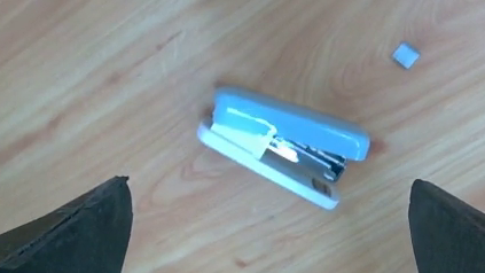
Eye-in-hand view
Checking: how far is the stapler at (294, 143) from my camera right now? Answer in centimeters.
Approximately 31.4 centimeters.
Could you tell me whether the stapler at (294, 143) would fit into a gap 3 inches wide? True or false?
true
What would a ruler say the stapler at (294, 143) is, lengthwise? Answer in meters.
It's 0.092 meters long.
